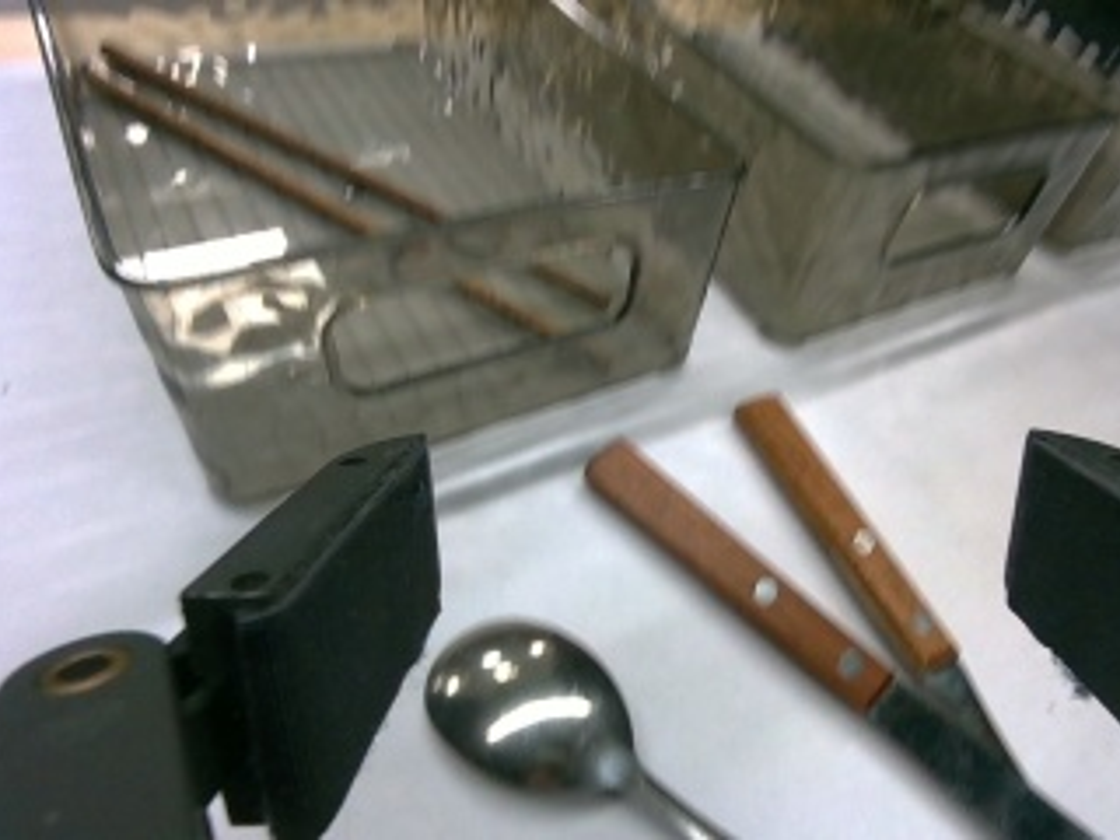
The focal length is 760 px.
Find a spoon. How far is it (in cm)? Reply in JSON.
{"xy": [526, 712], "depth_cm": 17.2}
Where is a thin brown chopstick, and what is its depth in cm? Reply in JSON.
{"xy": [127, 64], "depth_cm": 31.8}
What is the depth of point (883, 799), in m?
0.177
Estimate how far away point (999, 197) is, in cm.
34.4
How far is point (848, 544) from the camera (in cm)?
21.3
